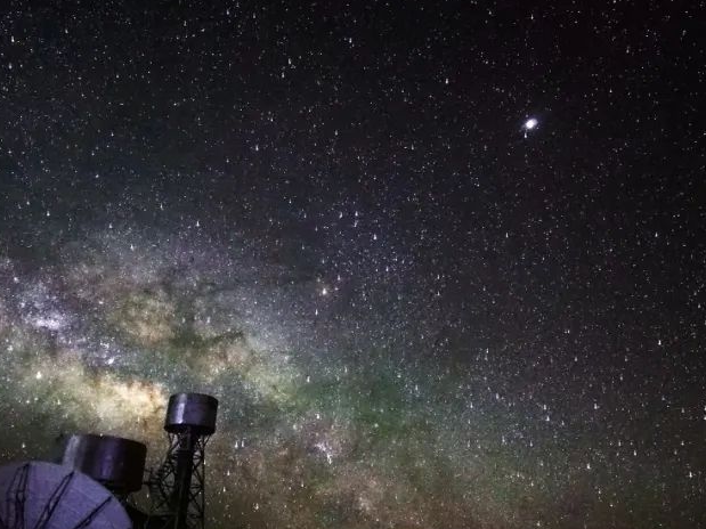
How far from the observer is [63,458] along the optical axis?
2646 centimetres

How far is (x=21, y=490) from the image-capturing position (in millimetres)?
14896

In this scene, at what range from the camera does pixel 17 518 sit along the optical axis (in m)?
14.7

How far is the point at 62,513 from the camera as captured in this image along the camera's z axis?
15425 mm

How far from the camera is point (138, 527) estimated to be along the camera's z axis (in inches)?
1212
